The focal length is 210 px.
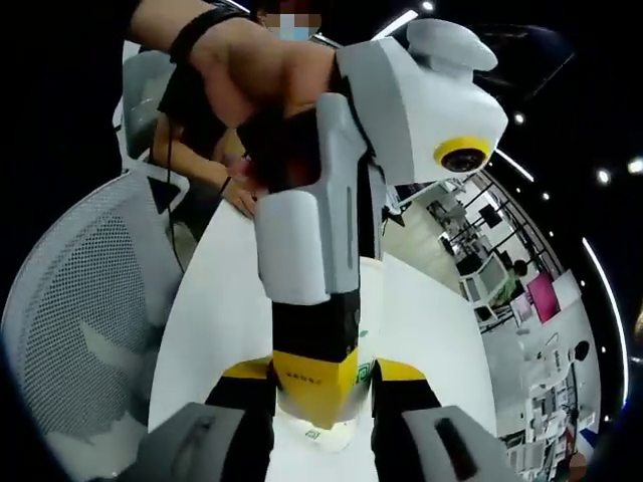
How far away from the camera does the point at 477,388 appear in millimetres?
544

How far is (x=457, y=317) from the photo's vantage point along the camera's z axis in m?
0.722

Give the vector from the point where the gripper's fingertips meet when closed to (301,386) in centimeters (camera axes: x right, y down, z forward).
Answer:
(-2.0, -0.2, -5.1)

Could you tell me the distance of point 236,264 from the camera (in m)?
0.325

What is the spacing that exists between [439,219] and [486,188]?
167.6 centimetres

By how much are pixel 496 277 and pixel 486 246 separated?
9.428 feet

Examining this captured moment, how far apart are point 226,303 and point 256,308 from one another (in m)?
0.047

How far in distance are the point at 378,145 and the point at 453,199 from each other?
5546 millimetres

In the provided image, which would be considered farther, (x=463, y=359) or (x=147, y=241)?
(x=463, y=359)

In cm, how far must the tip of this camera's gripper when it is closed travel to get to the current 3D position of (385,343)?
33.5

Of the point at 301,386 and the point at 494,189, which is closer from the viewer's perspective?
the point at 301,386

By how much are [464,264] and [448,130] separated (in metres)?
4.302

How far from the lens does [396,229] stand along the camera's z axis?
108.47 inches

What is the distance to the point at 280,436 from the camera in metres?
0.204

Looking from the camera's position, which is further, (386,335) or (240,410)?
(386,335)

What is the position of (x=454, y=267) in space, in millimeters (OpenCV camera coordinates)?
(2574, 197, 3583)

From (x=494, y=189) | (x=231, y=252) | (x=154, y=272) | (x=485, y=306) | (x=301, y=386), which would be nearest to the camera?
(x=301, y=386)

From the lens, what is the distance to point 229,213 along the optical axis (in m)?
0.376

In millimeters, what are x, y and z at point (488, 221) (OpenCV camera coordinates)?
(3027, -662, 2966)

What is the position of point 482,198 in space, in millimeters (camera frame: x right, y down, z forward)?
(4054, -1509, 4111)

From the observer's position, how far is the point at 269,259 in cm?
6.1

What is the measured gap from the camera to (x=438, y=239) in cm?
388.2

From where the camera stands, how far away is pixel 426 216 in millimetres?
4281

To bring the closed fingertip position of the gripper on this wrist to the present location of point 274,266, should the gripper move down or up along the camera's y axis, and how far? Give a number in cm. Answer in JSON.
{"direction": "up", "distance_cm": 5.3}

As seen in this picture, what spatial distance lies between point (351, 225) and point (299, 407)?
88 millimetres

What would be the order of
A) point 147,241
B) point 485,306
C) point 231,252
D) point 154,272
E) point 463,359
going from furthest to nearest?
point 485,306 > point 463,359 > point 231,252 > point 154,272 > point 147,241

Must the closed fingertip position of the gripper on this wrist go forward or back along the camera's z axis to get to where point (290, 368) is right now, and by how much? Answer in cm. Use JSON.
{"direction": "back", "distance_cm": 5.3}
